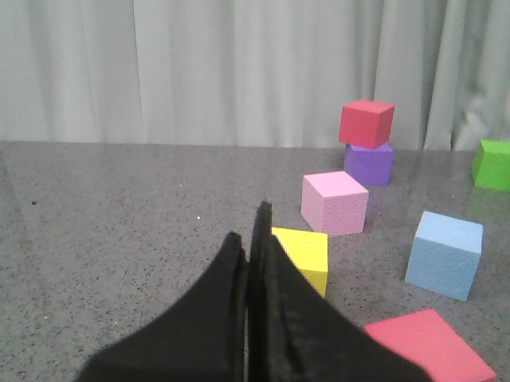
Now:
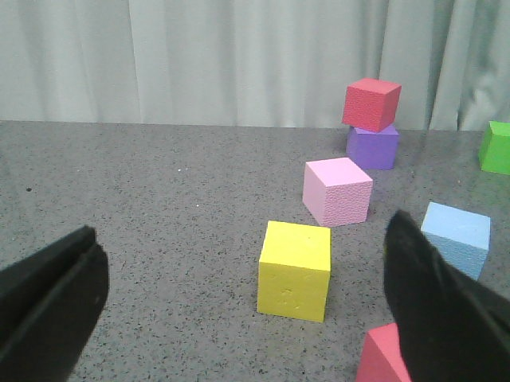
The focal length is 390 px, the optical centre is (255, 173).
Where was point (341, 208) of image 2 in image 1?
[338, 218]
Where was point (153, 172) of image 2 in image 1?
[155, 187]
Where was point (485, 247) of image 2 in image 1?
[478, 252]
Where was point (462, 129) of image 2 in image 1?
[456, 149]
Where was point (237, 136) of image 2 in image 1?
[237, 155]
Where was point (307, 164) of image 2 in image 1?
[305, 177]
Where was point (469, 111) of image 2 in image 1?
[462, 132]
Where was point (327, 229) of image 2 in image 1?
[325, 235]
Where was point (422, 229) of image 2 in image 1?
[417, 235]
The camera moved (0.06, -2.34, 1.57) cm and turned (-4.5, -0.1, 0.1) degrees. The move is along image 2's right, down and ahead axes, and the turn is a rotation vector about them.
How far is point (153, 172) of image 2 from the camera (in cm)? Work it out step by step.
Same point in image 1: (155, 187)
Lens distortion: small
Without the rotation = (155, 187) rotated by (4.5, 0.1, -0.1) degrees = (156, 157)
Disparity in y = 157 − 172 = -15 px
Pixels from centre = 157 − 173 = -16 px
Depth = (focal length × move down − pixels from centre × move ahead) / disparity = (390 × (-2.34) − (-16) × 1.57) / (-15) = (-912.6 − (-25.12)) / (-15) = -887.48 / (-15) = 59.2 cm
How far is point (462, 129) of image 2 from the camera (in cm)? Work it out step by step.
Same point in image 1: (456, 149)
Lens distortion: small
Without the rotation = (456, 149) rotated by (4.5, 0.1, -0.1) degrees = (458, 118)
Disparity in y = 118 − 129 = -11 px
Pixels from centre = 118 − 173 = -55 px
Depth = (focal length × move down − pixels from centre × move ahead) / disparity = (390 × (-2.34) − (-55) × 1.57) / (-11) = (-912.6 − (-86.35)) / (-11) = -826.25 / (-11) = 75.1 cm
